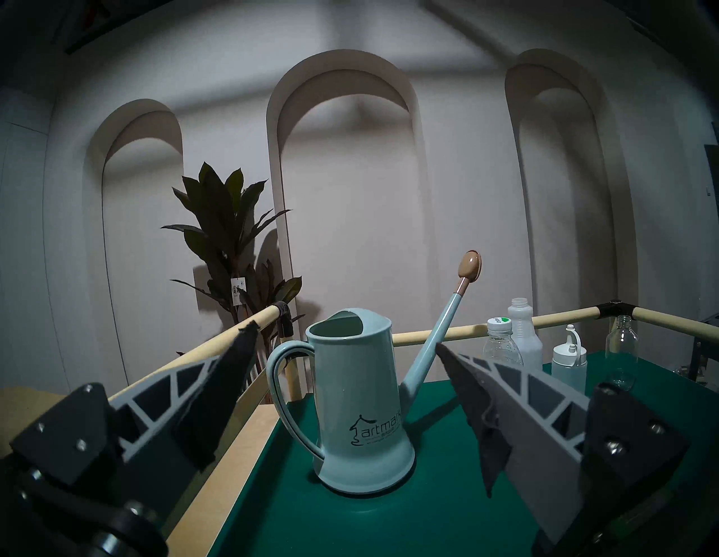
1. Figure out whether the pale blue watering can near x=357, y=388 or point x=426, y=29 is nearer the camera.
The pale blue watering can near x=357, y=388 is closer to the camera.
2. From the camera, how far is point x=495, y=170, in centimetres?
It's roughly 134.5 centimetres from the lens.
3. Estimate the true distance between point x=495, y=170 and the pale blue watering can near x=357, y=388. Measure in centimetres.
They're about 143.8 centimetres apart.
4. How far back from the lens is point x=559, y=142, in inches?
59.6 inches.
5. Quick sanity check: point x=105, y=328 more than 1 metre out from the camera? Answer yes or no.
Yes
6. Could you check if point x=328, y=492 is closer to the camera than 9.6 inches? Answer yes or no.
No
